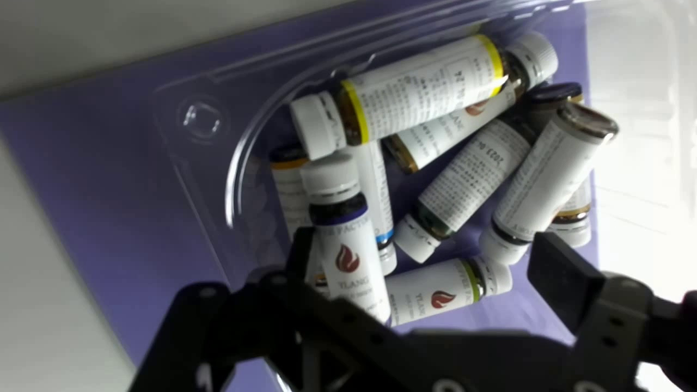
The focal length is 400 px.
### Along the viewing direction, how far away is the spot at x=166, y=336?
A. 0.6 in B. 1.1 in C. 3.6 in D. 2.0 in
C. 3.6 in

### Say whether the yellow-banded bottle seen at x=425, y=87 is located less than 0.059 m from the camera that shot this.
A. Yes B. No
B. No

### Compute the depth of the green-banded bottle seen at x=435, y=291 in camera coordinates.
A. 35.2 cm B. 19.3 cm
B. 19.3 cm

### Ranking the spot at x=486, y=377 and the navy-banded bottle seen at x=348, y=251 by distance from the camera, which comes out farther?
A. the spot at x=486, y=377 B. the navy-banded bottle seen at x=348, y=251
B. the navy-banded bottle seen at x=348, y=251

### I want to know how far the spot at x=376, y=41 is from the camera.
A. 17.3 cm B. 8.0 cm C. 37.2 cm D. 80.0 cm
A. 17.3 cm

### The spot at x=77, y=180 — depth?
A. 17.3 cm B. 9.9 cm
A. 17.3 cm

